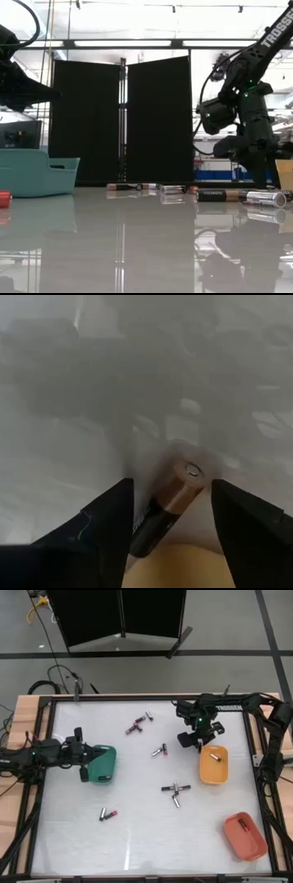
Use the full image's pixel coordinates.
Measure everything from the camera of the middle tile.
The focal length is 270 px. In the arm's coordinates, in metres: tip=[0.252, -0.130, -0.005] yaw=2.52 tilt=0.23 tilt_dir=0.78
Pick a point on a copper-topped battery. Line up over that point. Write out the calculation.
Copper-topped battery: at (163, 508)
Where the gripper would land: (171, 488)
Offset right in the image ≈ -0.003 m
Offset up in the image ≈ -0.004 m
Image right, in the arm's axes = (cos(yaw), sin(yaw)) = (cos(2.52), sin(2.52)) = (-0.813, 0.582)
Image up, in the arm's axes = (-sin(yaw), cos(yaw)) = (-0.582, -0.813)
Move = offset right * image right + offset up * image up = -0.003 * (-0.813, 0.582) + (-0.004) * (-0.582, -0.813) = (0.005, 0.002) m
Target = tip + move = (0.252, -0.130) + (0.005, 0.002) = (0.257, -0.128) m
Length of the move = sqrt(0.005^2 + 0.002^2) = 0.005 m
Lined up already (within 0.02 m)? 0.005 < 0.02, so yes
